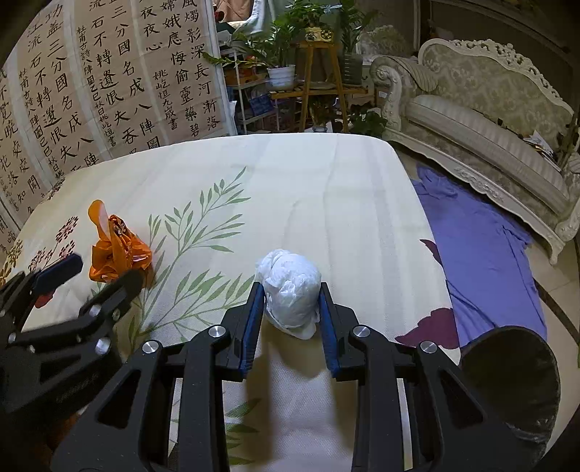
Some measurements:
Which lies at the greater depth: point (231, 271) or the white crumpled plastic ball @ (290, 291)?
point (231, 271)
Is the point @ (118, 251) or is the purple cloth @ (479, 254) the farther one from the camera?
the purple cloth
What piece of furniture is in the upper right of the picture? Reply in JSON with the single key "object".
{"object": "sofa"}
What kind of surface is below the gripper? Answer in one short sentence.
It is a pale tabletop or table covering with a green leaf pattern and dark red patches.
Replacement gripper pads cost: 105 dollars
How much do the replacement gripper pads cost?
105 dollars
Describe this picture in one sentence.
Black gripper fingers are at a crumpled white object over a leaf-patterned table, with a crumpled orange item by another black gripper on the left and a sofa and potted plants in the background.
